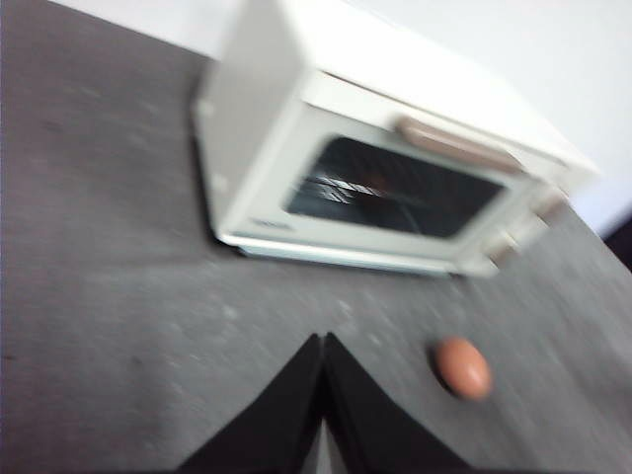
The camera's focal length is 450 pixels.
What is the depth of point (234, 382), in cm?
33.5
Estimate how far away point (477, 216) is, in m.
0.479
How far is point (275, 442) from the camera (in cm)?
7.3
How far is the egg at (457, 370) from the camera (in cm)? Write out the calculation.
Real size ~ 4.8 cm
Endpoints: (440, 381), (482, 355)
Size in pixels = sqrt((482 - 440)**2 + (381 - 355)**2) = 49 px
Depth = focal length * real size / size in pixels = 450 * 4.8 / 49 = 44.1 cm
